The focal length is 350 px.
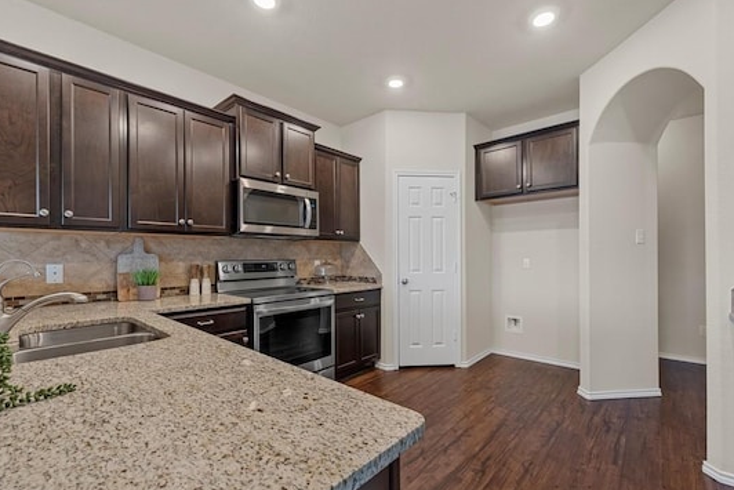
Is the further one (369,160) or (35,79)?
(369,160)

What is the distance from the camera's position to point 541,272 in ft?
12.1

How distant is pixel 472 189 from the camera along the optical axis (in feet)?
12.3

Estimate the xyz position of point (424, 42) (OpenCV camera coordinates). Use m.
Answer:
(0.41, -1.43, 2.52)

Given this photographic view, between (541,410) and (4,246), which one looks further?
(541,410)

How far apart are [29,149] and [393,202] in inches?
104

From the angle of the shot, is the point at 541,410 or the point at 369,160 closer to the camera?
the point at 541,410

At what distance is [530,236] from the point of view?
12.5ft

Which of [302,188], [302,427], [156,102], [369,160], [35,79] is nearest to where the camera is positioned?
[302,427]

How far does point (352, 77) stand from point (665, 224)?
12.1 feet

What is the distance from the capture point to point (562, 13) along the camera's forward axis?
2184 millimetres

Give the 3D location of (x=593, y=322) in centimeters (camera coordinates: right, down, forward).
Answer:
(182, 62, 268)

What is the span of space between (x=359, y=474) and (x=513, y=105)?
373cm

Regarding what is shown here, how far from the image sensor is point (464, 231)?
141 inches

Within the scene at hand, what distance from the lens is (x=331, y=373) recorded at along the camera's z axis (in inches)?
119

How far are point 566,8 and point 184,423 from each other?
9.19ft

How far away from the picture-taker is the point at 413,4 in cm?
216

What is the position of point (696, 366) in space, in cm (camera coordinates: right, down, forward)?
(340, 125, 339)

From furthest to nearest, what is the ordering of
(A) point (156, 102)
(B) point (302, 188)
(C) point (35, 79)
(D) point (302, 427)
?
1. (B) point (302, 188)
2. (A) point (156, 102)
3. (C) point (35, 79)
4. (D) point (302, 427)

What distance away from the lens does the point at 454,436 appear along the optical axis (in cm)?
216

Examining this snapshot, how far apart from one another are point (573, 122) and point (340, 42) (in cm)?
216

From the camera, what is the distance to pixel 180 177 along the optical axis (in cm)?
247

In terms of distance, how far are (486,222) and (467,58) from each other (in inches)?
72.6
